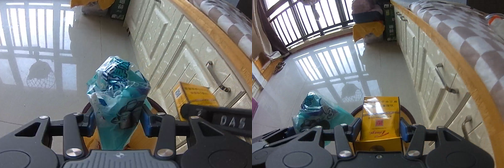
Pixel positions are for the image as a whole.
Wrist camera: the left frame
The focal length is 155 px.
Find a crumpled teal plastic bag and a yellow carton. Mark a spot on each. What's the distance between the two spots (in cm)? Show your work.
Crumpled teal plastic bag: pixel (118, 90), depth ≈ 13.0 cm
Yellow carton: pixel (192, 96), depth ≈ 18.5 cm
Gap in the image plane ≈ 9.8 cm
Depth gap = 18.5 - 13.0 = 5.5 cm
Distance = √(gap in the image plane² + depth gap²) = √(9.8² + 5.5²) = 11.2 cm
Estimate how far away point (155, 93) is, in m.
0.672
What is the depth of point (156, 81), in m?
0.675
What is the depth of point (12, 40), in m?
0.857
